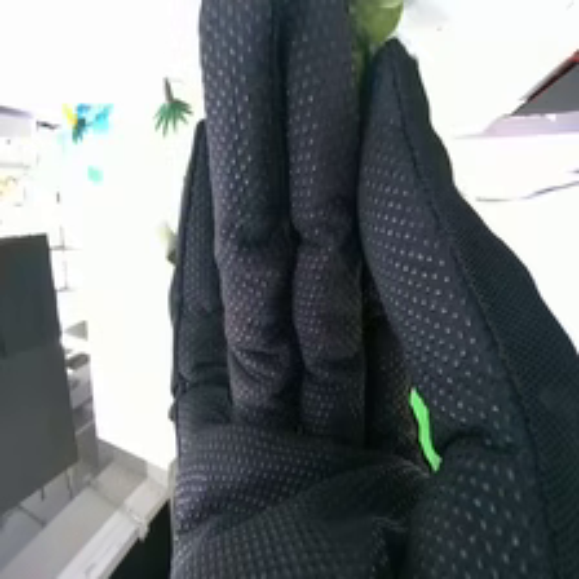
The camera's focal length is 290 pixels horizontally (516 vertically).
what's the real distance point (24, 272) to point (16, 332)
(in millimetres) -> approx. 82 mm
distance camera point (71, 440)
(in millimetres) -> approx. 774 mm
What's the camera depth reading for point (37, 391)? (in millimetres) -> approx. 720 mm
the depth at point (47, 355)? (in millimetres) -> approx. 745 mm
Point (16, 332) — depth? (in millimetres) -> approx. 691 mm
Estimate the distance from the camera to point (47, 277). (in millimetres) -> approx. 755 mm
